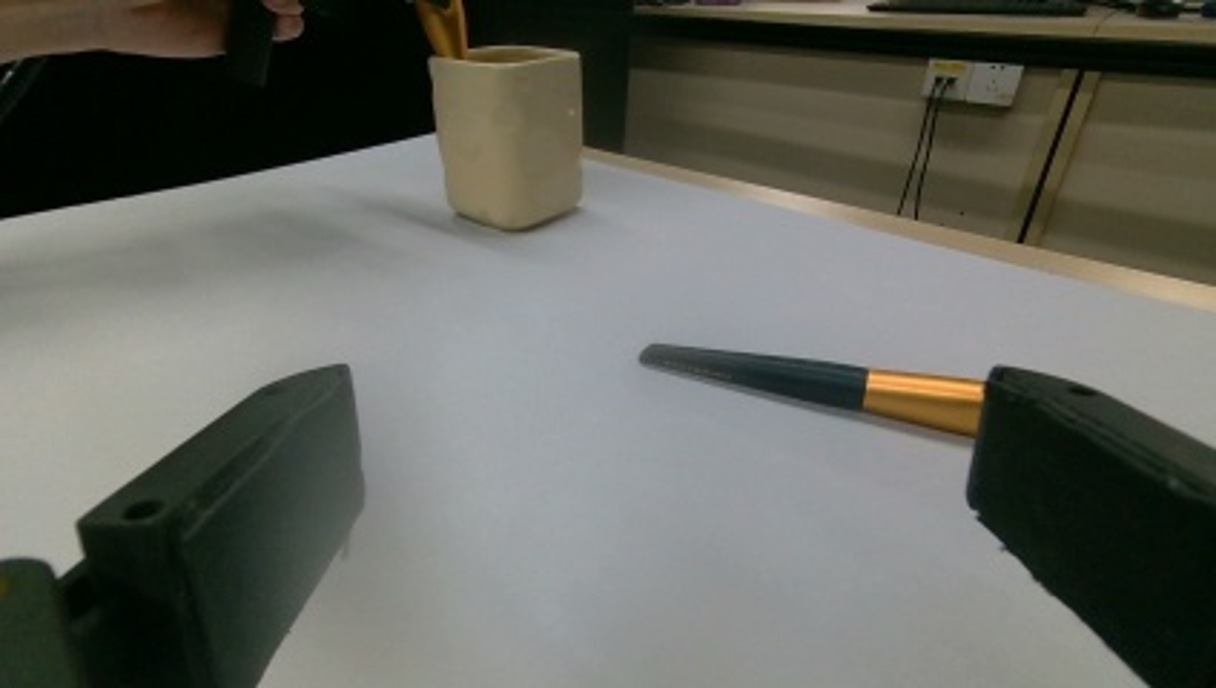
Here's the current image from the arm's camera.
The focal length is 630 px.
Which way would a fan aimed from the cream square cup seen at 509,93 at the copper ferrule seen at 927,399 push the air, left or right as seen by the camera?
Right
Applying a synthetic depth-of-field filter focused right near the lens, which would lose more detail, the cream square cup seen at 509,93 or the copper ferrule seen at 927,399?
The cream square cup
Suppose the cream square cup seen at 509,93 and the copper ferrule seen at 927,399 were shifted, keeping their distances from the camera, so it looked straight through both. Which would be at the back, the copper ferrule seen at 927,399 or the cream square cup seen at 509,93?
The cream square cup
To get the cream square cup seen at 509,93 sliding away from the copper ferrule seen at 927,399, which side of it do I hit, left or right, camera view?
Right
